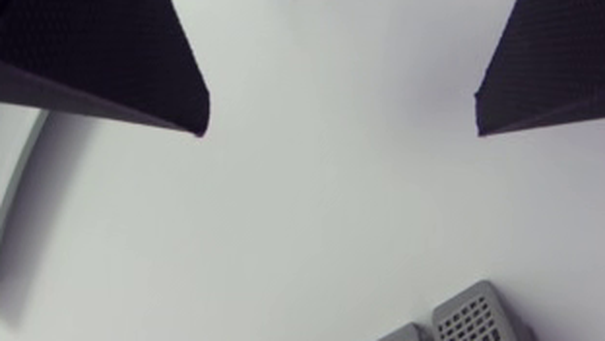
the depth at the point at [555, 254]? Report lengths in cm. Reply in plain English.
Around 26.9cm.
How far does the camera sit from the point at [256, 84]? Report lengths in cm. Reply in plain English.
About 24.9cm.
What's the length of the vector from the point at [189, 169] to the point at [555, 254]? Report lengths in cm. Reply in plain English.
Around 25.5cm.
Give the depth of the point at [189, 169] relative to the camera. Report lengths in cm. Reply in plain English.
The depth is 27.2cm.
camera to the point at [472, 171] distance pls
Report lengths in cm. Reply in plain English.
Around 25.5cm.
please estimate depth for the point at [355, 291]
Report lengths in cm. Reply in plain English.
It's 29.5cm away.
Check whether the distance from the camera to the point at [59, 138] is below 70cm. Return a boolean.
True
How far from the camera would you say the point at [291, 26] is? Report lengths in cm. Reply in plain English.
About 23.5cm.
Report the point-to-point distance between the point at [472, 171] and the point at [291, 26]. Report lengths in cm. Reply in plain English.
About 13.6cm apart.
